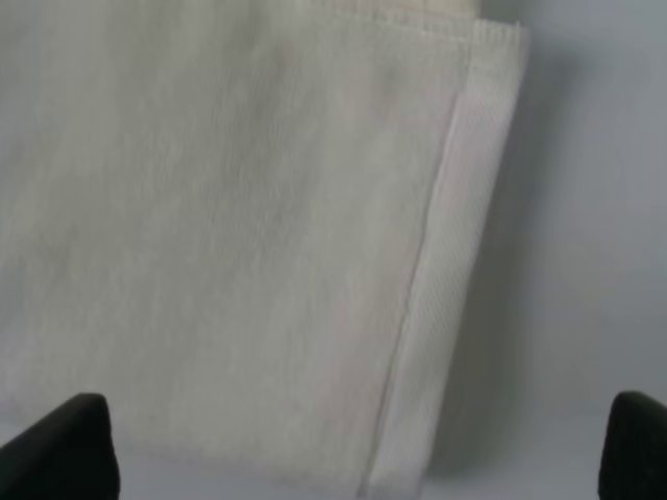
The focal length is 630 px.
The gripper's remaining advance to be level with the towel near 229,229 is 0.114 metres.
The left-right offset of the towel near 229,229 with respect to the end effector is 0.037 metres to the left.
